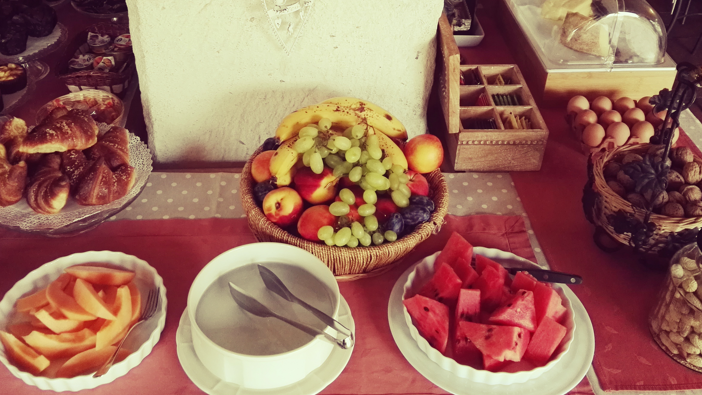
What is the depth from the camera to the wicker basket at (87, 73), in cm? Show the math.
Edge pixels: (58, 58), (133, 58)
Real span across the view ≈ 17.3 cm
Span in the image = 133 − 58 = 75 px
Focal length ≈ 660 px
Depth = focal length × real span ÷ span in the image = 660 × 17.3 ÷ 75 = 152.2 cm
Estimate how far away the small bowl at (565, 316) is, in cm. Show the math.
Edge pixels: (404, 316), (573, 316)
Real span across the view ≈ 24.3 cm
Span in the image = 573 − 404 = 169 px
Depth = focal length × real span ÷ span in the image = 660 × 24.3 ÷ 169 = 94.9 cm
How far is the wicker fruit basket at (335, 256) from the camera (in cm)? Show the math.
Edge pixels: (240, 196), (444, 222)
Real span across the view ≈ 34.7 cm
Span in the image = √((444 − 240)² + (222 − 196)²) = 206 px
Depth = focal length × real span ÷ span in the image = 660 × 34.7 ÷ 206 = 111.2 cm
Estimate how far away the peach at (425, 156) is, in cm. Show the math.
Edge pixels: (404, 153), (443, 153)
Real span across the view ≈ 6.5 cm
Span in the image = 443 − 404 = 39 px
Depth = focal length × real span ÷ span in the image = 660 × 6.5 ÷ 39 = 110.0 cm
